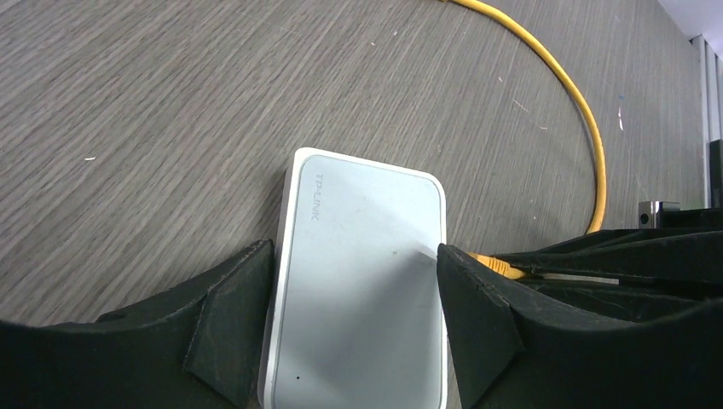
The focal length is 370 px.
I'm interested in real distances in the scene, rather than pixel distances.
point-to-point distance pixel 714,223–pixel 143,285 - 0.235m
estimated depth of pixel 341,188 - 0.141m
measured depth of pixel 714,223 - 0.161m
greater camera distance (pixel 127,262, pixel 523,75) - pixel 523,75
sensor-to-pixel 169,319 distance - 0.069m
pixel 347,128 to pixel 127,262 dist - 0.113m
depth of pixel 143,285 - 0.128m
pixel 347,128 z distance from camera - 0.188m
